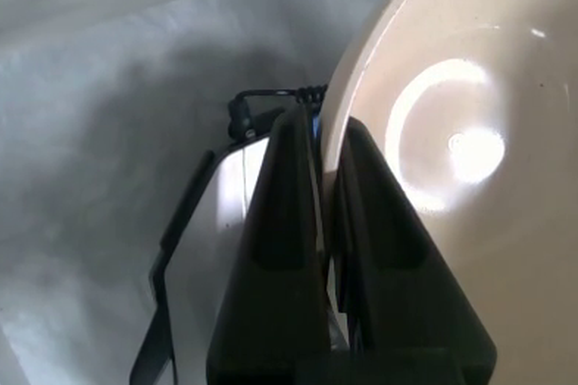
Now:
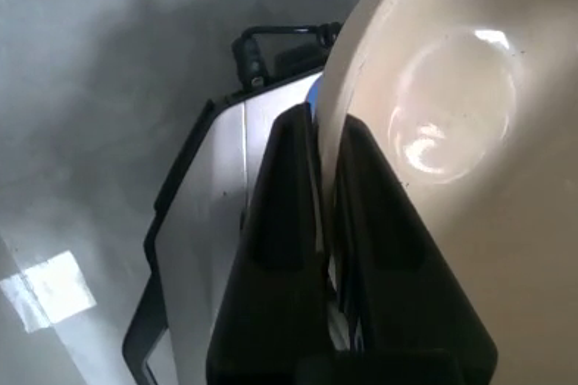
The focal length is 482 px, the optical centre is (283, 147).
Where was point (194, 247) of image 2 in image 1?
[201, 276]
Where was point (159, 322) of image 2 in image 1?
[164, 353]
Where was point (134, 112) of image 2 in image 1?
[122, 171]
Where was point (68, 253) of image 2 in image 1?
[53, 313]
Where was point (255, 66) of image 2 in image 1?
[246, 122]
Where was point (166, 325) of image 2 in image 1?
[171, 355]
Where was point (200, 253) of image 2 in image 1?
[206, 281]
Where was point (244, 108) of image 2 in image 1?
[243, 154]
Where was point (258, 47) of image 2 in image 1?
[248, 107]
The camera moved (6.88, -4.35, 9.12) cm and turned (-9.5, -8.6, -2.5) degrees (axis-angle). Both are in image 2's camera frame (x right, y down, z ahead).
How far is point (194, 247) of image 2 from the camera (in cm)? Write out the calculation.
Same point in image 1: (201, 276)
Lens distortion: small
Corrected for the turn = (201, 276) rotated by (9.5, 8.6, 2.5) degrees = (272, 190)
Shift in x = 272 - 194 = 78 px
Pixels from centre = 272 - 283 = -11 px
Depth = (focal length * move right - pixels from centre * move ahead) / shift = (482 * 6.88 - (-11) * 9.12) / 78 = (3316.16 - (-100.32)) / 78 = 3416.48 / 78 = 43.8 cm
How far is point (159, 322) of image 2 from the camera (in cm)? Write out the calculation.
Same point in image 1: (164, 353)
Lens distortion: small
Corrected for the turn = (164, 353) rotated by (9.5, 8.6, 2.5) degrees = (236, 257)
Shift in x = 236 - 159 = 77 px
Pixels from centre = 236 - 283 = -47 px
Depth = (focal length * move right - pixels from centre * move ahead) / shift = (482 * 6.88 - (-47) * 9.12) / 77 = (3316.16 - (-428.64)) / 77 = 3744.8 / 77 = 48.6 cm
